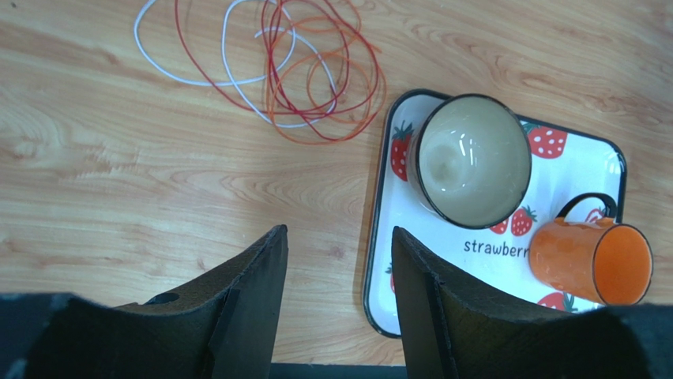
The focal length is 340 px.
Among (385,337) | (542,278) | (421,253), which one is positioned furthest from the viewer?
(542,278)

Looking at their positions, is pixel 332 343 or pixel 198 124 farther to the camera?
pixel 332 343

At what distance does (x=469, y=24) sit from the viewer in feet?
1.328

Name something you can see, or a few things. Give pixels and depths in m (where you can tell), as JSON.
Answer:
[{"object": "tray", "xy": [392, 268]}, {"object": "desk", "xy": [118, 197], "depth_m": 0.297}, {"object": "mug", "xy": [588, 264], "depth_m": 0.343}]

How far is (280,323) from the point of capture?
33.8 cm

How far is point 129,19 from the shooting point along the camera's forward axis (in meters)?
0.300

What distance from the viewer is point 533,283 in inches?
16.76

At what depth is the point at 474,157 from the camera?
0.371 metres

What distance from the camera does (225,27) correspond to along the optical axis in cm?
32.3

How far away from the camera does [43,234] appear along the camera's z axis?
281mm

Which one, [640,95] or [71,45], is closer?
[71,45]

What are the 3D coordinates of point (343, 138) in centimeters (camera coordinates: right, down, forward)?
(0.1, -5.6, 35.5)

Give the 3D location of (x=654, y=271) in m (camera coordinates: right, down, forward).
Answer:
(0.459, 0.115, 0.495)

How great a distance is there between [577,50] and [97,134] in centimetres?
57.2

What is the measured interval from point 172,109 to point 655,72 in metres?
0.654

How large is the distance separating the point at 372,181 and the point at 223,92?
0.173 metres

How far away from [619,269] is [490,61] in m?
0.285

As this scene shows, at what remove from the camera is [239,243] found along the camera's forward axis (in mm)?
327
